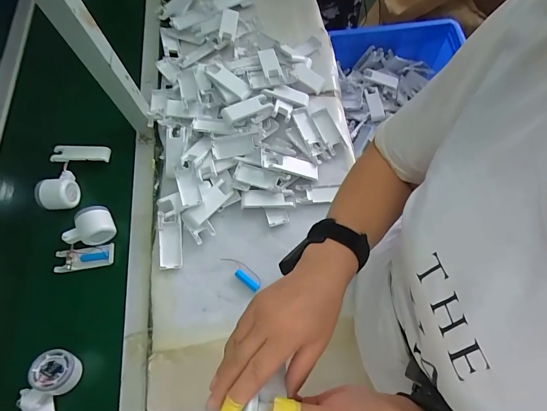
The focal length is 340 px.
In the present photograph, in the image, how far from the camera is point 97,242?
646 mm

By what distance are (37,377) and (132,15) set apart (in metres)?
0.939

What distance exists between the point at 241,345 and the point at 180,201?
1.284 ft

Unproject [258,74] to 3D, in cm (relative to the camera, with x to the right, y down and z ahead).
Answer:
(-3.1, -27.6, 72.7)

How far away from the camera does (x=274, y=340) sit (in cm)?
28.0

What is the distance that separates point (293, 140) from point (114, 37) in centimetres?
87.5

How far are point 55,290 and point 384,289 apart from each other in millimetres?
561

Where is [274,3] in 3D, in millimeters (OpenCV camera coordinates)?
(4, -493, 835)

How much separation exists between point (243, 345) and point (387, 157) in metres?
0.245

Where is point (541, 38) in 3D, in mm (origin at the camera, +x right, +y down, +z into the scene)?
(171, -107, 207)

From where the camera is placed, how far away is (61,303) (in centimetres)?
61.8

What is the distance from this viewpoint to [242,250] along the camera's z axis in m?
0.641

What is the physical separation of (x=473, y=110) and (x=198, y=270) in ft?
1.693

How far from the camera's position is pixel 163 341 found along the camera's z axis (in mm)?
590

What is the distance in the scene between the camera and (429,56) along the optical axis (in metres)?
0.986

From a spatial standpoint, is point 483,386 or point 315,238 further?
point 315,238

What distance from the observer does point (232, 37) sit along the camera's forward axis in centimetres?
80.4

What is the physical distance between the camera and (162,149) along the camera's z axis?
73.5 cm

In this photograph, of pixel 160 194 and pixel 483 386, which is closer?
pixel 483 386

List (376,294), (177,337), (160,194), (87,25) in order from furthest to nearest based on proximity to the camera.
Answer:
1. (160,194)
2. (177,337)
3. (87,25)
4. (376,294)

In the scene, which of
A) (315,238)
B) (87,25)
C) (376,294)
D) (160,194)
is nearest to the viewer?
(315,238)

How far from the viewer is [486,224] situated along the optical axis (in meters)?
0.227

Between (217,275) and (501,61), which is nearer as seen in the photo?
(501,61)
